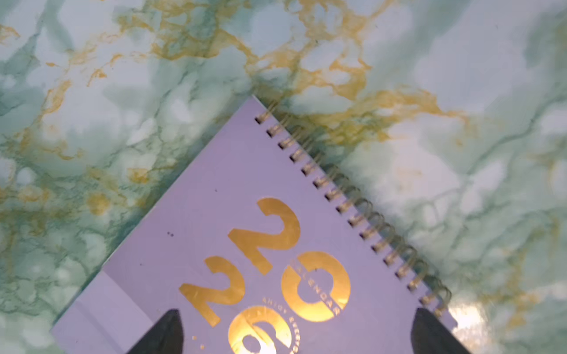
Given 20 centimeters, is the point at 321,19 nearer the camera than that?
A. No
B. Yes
B.
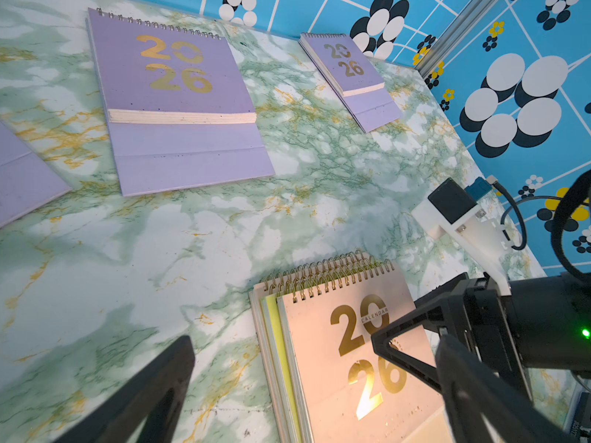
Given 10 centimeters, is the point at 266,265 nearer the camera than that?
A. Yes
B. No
B.
